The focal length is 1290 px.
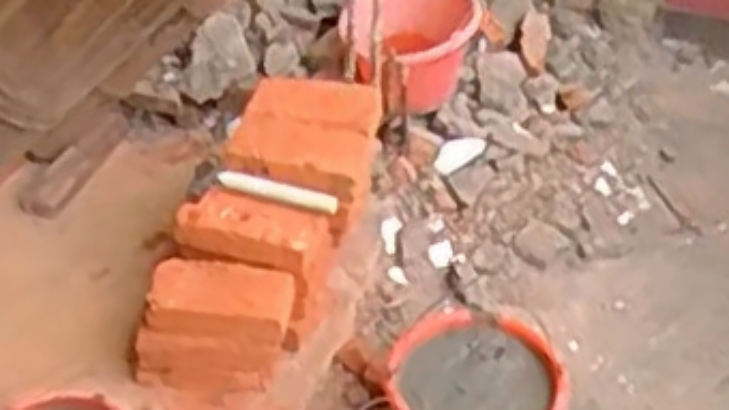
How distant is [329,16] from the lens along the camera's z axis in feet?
8.170

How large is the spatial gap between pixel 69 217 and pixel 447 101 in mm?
756

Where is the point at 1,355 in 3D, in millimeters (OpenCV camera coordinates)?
(-581, 240, 2031)

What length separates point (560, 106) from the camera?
261.3 centimetres

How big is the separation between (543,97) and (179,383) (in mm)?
1049

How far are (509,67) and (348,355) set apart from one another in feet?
2.706

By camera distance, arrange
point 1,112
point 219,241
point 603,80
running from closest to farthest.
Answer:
point 1,112
point 219,241
point 603,80

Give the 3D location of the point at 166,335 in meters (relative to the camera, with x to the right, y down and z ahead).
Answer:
(-0.293, 0.193, 1.885)

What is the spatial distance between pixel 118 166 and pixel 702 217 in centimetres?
109.4

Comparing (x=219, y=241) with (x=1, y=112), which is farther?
(x=219, y=241)

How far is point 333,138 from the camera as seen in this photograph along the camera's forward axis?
200.4cm

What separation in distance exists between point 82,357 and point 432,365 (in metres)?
0.556

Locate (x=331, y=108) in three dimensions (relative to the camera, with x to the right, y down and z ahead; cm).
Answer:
(-5.2, -15.0, 201.0)

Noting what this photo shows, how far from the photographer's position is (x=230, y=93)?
2462 mm

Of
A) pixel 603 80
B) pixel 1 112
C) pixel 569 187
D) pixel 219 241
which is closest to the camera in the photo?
pixel 1 112

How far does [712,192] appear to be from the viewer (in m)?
2.458

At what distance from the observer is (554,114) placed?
2566 mm

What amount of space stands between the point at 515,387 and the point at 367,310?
441 millimetres

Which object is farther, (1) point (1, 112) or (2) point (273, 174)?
(2) point (273, 174)

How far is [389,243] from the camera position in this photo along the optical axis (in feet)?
7.412

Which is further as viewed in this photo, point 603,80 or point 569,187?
point 603,80

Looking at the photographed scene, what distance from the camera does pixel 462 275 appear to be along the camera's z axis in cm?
222.2

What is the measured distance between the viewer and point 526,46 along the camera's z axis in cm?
274.5
